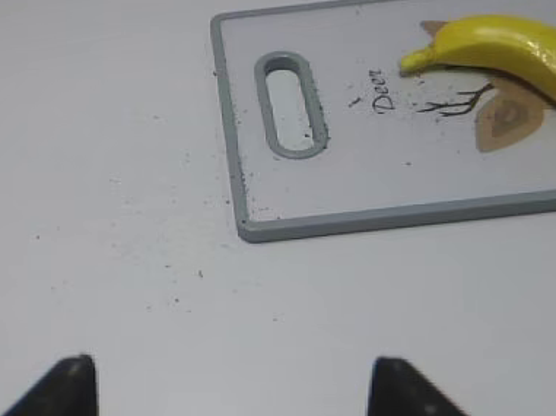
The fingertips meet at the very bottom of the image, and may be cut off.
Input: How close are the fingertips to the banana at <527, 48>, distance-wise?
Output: Close to 0.43 m.
